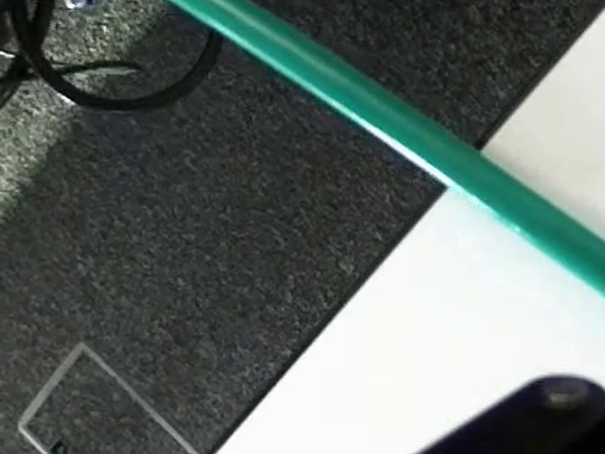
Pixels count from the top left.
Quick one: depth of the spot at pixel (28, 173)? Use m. About 1.290 meters.
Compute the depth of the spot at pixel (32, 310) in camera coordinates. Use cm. About 136.9 centimeters.
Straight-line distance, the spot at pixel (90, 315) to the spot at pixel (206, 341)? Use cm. About 17.2 centimeters.
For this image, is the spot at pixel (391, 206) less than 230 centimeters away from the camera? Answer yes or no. Yes.
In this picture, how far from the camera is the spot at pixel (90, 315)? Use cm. About 132.3 centimeters.
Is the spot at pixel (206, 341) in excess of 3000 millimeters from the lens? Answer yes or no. No.
